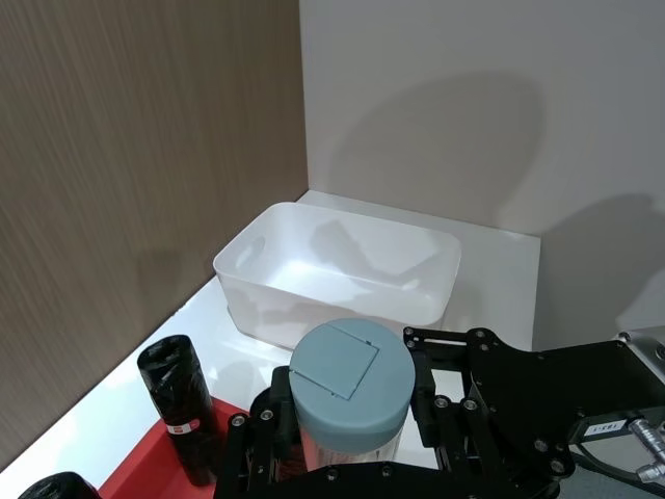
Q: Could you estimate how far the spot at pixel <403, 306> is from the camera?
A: ~0.629 m
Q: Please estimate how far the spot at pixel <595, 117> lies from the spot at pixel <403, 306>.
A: ~0.421 m
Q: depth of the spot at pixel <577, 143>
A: ~0.664 m
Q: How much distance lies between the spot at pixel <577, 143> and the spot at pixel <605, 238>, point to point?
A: ~0.183 m
